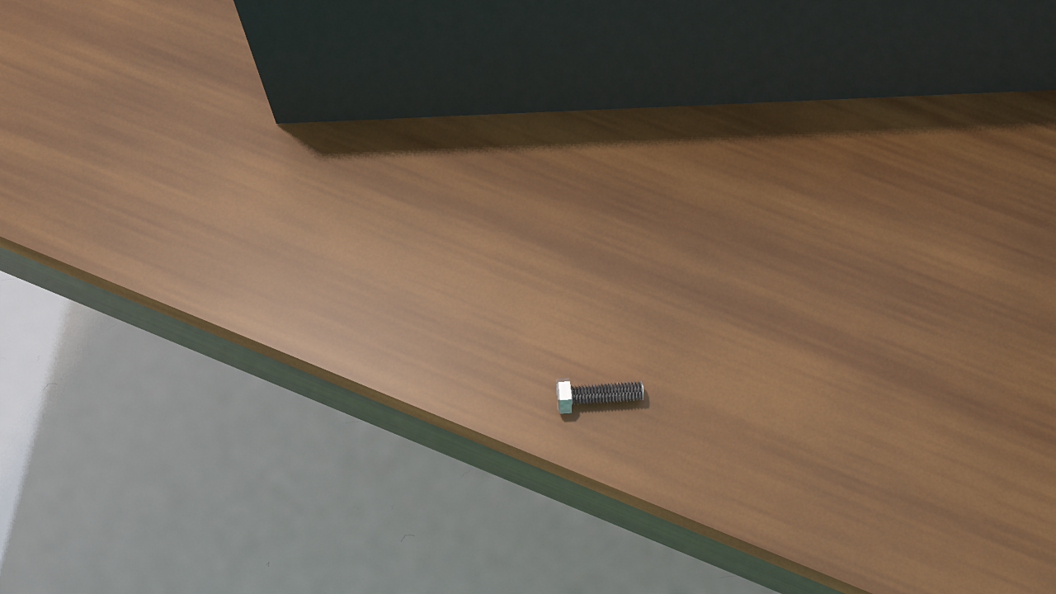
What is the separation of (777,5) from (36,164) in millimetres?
194

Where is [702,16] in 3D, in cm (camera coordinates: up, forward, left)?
(6.7, 33.1, -4.1)

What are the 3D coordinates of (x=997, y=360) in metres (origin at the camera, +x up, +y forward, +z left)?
(-0.016, 0.346, -0.116)

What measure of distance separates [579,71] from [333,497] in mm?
645

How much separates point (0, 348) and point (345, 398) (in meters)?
0.713

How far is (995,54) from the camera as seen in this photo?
13.96 inches

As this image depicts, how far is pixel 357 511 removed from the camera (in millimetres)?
947

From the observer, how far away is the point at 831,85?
36.5cm

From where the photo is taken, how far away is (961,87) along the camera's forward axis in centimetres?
37.0

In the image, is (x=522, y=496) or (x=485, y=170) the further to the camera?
(x=522, y=496)

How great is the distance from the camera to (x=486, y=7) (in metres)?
0.323

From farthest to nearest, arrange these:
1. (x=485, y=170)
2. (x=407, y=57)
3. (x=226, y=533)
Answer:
(x=226, y=533) → (x=485, y=170) → (x=407, y=57)

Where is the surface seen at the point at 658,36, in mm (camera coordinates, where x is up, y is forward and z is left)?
(63, 339, -32)

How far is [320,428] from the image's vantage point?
96.8 cm

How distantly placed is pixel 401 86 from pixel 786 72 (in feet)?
0.323

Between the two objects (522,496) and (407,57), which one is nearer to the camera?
(407,57)

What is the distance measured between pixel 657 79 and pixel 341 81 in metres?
0.081

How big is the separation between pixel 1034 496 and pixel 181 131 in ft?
0.768

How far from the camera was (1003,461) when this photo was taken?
33.7cm

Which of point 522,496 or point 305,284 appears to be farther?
point 522,496

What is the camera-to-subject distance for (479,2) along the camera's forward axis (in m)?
0.321

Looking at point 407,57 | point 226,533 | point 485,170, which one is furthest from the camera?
point 226,533

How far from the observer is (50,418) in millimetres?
970
